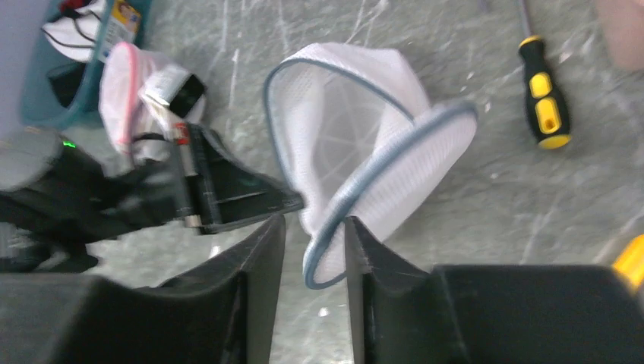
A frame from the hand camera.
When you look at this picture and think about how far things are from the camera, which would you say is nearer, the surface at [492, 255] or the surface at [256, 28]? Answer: the surface at [492, 255]
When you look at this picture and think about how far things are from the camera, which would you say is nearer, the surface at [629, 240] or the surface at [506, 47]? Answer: the surface at [629, 240]
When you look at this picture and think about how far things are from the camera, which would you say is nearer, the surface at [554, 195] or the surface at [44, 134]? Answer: the surface at [44, 134]
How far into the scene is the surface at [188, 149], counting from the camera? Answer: 28.6 cm
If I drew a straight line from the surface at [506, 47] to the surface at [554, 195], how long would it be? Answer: 14.9 cm
